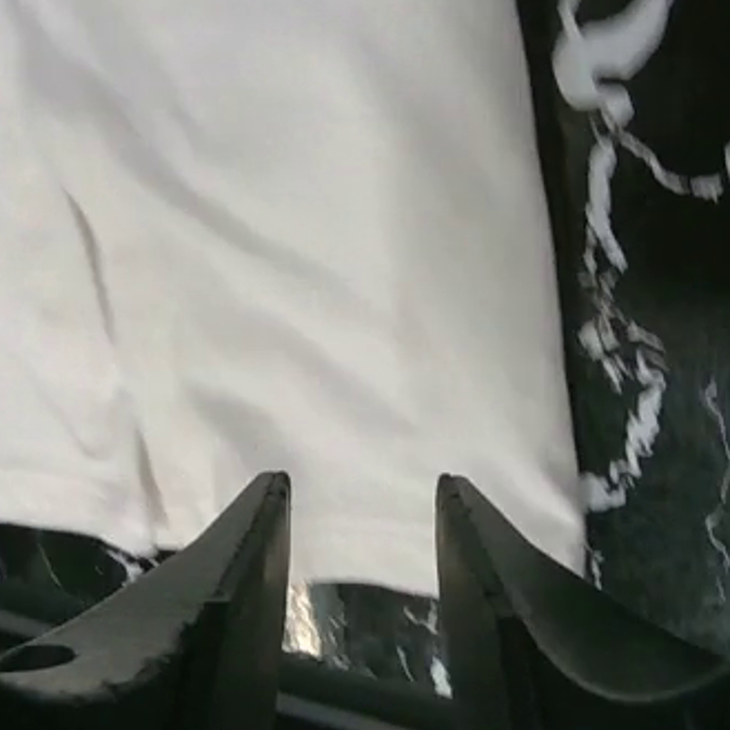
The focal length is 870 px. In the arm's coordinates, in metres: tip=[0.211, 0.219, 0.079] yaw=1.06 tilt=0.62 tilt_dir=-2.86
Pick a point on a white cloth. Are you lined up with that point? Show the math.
White cloth: pixel (276, 98)
Going straight down, the gripper lands at: (486, 359)
Gap right in the image ≈ -0.052 m
Gap up in the image ≈ 0.056 m
Image right, in the arm's axes = (cos(yaw), sin(yaw)) = (cos(1.06), sin(1.06)) = (0.489, 0.872)
Image up, in the arm's axes = (-sin(yaw), cos(yaw)) = (-0.872, 0.489)
Move = gap right × image right + gap up × image up = -0.052 × (0.489, 0.872) + 0.056 × (-0.872, 0.489) = (-0.074, -0.018) m
New position = tip + move = (0.211, 0.219) + (-0.074, -0.018) = (0.137, 0.201) m
Distance to move = √((-0.074)² + (-0.018)²) = 0.076 m
Lined up (within 0.02 m)? 0.076 ≥ 0.02, so no
